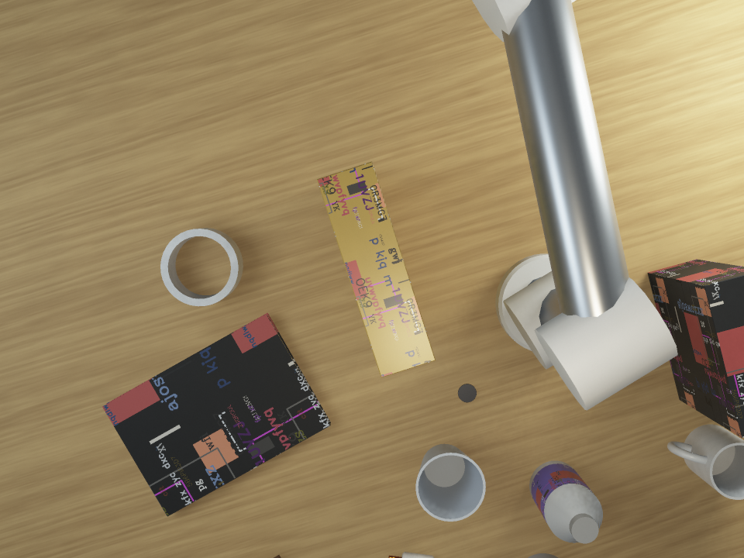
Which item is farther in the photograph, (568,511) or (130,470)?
(130,470)

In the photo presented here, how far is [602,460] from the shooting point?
126.4 centimetres

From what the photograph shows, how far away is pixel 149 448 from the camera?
4.062 feet

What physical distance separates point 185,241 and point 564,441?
54.1 centimetres

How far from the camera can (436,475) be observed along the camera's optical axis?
125.9 cm

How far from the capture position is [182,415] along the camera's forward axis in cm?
123.5

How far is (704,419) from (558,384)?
0.19 meters

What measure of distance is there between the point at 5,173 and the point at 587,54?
0.74 meters

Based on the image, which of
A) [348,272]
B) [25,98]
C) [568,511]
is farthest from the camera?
[25,98]

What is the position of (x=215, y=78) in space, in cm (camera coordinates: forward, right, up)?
(122.5, -19.4, 24.8)

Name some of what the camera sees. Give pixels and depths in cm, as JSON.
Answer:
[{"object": "box", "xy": [706, 335], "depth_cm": 107.6}, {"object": "coin", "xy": [466, 393], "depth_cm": 125.4}]

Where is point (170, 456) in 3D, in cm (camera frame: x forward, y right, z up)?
(123.9, -25.2, -22.3)

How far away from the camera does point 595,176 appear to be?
930mm

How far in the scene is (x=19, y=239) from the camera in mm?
1238

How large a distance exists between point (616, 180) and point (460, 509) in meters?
0.45

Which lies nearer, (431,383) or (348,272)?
(348,272)

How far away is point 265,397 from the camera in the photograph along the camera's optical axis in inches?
48.61

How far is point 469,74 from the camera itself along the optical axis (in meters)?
1.23
